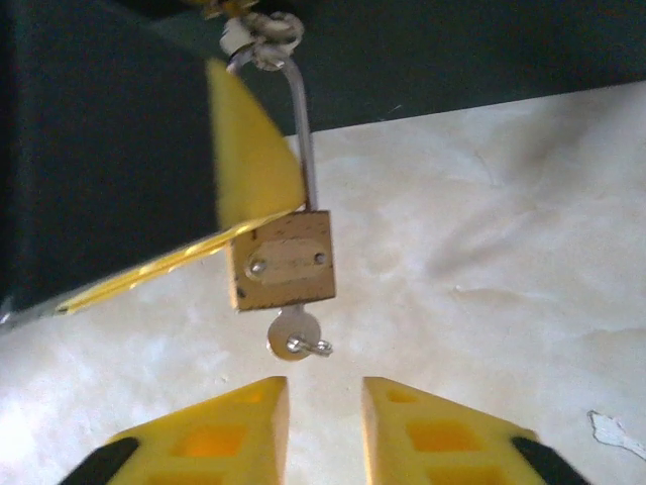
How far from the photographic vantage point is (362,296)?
0.141m

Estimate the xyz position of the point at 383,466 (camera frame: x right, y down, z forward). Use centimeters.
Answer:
(1.1, 3.9, 7.0)

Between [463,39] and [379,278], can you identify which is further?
[379,278]

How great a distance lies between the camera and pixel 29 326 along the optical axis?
19.6 centimetres

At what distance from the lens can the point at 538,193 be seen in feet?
0.424

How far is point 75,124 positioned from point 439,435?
0.083m

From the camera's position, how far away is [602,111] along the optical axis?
0.128 metres

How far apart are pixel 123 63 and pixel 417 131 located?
0.107 m

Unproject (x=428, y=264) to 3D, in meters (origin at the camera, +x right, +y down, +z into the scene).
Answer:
(0.036, 0.006, 0.136)

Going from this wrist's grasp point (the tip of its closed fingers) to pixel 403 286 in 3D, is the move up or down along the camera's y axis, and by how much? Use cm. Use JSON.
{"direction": "up", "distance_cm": 2.2}

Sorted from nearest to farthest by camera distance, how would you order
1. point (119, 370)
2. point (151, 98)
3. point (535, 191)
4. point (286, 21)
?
point (151, 98) < point (286, 21) < point (535, 191) < point (119, 370)

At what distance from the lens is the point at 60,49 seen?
0.064 meters

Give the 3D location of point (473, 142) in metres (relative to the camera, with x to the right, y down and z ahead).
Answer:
(0.054, -0.037, 0.141)

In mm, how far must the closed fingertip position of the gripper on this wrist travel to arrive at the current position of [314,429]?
50

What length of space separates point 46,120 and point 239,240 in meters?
0.048

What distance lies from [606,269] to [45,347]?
0.233m

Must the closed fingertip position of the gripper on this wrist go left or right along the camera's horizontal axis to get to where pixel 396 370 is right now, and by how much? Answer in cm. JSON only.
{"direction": "right", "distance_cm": 2.3}

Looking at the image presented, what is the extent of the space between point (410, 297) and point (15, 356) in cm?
19.4

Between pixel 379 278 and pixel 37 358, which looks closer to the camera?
pixel 379 278

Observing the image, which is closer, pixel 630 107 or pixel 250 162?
pixel 250 162

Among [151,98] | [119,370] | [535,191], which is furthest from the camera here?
[119,370]

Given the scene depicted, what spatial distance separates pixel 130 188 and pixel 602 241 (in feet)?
0.423

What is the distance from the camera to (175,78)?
7.5 centimetres

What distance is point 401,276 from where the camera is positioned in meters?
0.138

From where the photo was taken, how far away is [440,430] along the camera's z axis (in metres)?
0.072

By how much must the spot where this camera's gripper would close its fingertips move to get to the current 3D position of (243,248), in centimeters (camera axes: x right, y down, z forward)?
(-2.1, -3.5, 0.7)

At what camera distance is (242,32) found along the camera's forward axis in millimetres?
109
